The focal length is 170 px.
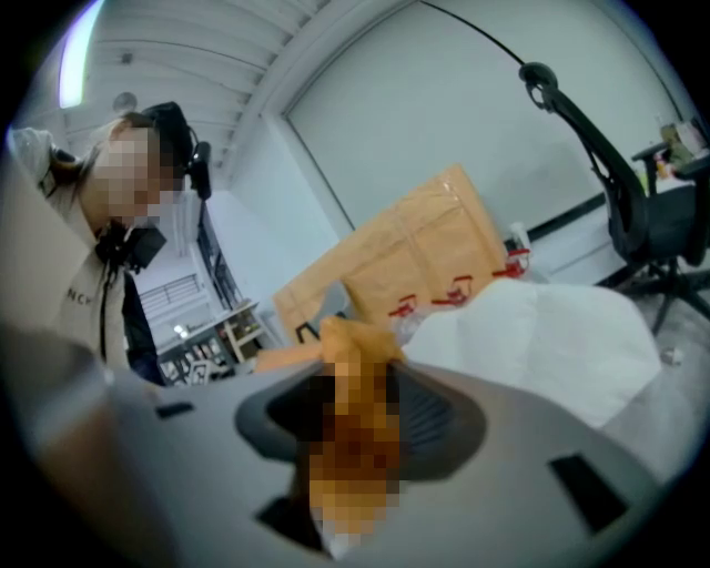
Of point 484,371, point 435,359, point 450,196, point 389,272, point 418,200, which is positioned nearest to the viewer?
point 484,371

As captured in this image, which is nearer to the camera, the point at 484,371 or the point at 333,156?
the point at 484,371

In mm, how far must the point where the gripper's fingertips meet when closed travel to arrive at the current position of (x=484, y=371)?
387

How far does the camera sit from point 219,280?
3.843m

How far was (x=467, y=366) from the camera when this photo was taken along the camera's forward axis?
1.179ft

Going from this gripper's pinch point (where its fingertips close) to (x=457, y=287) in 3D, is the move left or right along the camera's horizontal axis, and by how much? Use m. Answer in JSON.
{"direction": "right", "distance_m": 0.409}

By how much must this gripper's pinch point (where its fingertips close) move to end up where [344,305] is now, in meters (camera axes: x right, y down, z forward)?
(-0.071, 0.095, 0.814)

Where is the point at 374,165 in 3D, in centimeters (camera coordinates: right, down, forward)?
(11.3, -80.2, 104.9)

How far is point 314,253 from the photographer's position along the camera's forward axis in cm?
132.4

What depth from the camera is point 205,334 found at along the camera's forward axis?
1410mm

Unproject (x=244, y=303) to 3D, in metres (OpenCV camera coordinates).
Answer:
(-1.357, 0.290, 1.760)

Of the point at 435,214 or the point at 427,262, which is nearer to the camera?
the point at 435,214

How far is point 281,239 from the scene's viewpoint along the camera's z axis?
149.8cm

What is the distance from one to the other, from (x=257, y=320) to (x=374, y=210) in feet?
5.725

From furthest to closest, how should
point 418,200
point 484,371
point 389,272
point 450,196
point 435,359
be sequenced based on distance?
point 389,272, point 418,200, point 450,196, point 435,359, point 484,371

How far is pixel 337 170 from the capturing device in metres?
1.196

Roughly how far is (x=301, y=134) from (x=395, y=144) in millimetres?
962

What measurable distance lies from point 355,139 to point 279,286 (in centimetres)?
160.3

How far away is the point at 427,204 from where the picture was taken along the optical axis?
767 millimetres

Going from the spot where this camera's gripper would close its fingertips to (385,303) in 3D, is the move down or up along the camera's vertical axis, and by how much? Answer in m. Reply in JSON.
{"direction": "down", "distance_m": 0.104}

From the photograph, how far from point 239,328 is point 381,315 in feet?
7.675

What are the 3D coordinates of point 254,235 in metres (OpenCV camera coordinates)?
(-1.213, -0.508, 1.739)

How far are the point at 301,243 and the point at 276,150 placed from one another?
0.914 meters

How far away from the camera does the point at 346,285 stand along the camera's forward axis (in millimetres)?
1176

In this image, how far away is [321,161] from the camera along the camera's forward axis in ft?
4.061

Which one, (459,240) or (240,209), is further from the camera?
(240,209)

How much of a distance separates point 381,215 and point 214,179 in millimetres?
2295
